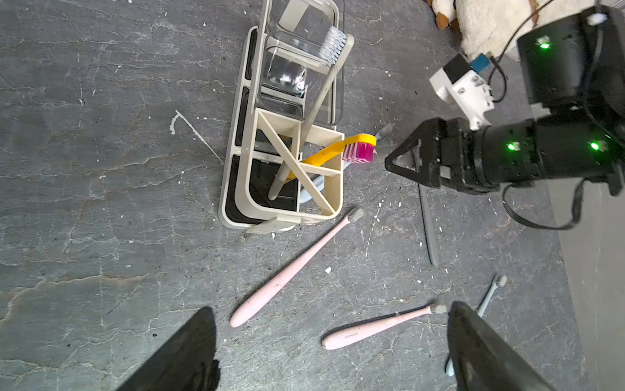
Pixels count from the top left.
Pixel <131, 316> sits 263 mm from the camera.
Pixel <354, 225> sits 374 mm from the camera.
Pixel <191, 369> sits 95 mm from the camera.
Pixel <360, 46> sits 440 mm from the camera.
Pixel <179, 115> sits 305 mm from the camera.
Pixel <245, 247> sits 311 mm from the camera.
